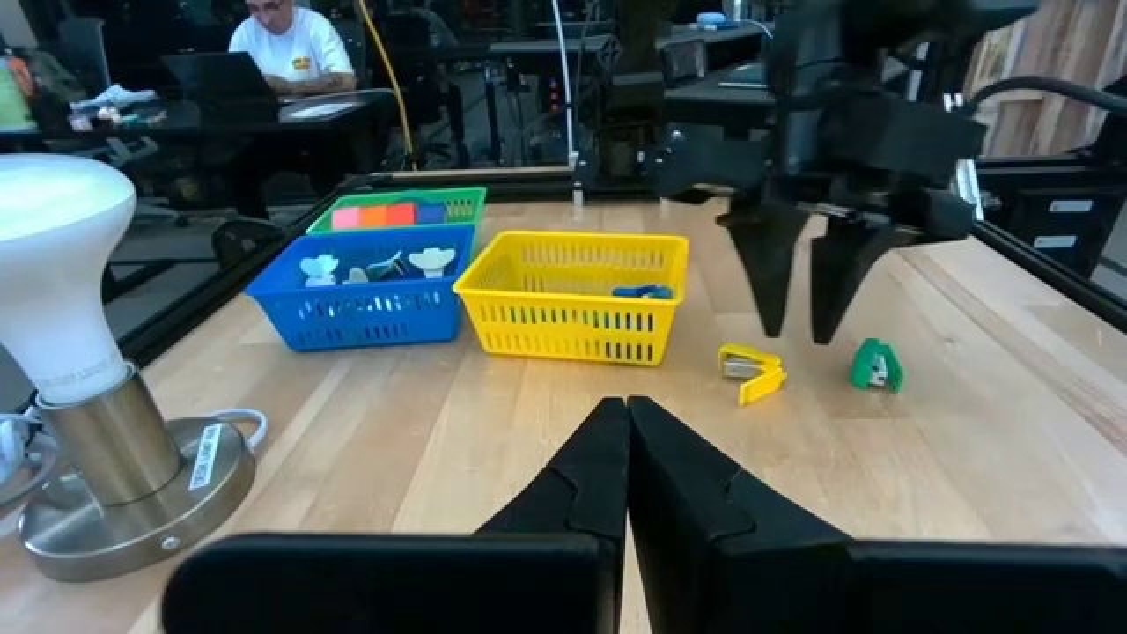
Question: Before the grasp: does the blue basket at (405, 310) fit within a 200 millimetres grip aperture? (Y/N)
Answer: Y

